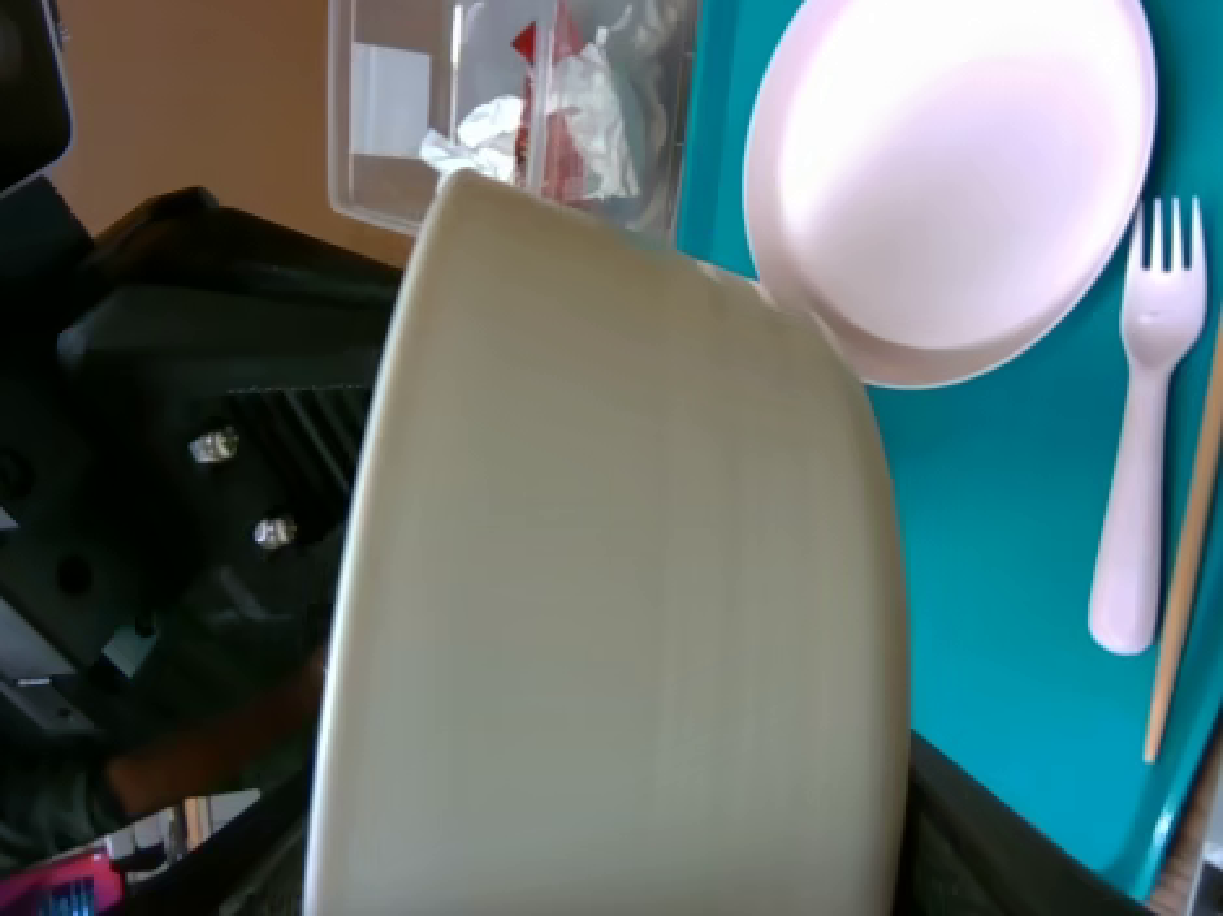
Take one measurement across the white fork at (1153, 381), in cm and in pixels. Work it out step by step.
Actual size ≈ 15.4 cm
Edge pixels: (1115, 650), (1178, 207)
Size in pixels = √((1178 - 1115)² + (650 - 207)²) = 447 px
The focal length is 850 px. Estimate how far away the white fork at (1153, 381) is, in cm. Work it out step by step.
Distance from the camera = focal length × actual size / size in pixels = 850 × 15.4 / 447 = 29.3 cm
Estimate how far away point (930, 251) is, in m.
0.351
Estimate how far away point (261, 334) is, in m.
0.131
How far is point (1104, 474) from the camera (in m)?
0.307
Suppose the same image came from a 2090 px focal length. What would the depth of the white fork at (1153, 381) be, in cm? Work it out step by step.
Distance from the camera = focal length × actual size / size in pixels = 2090 × 15.4 / 447 = 72.0 cm
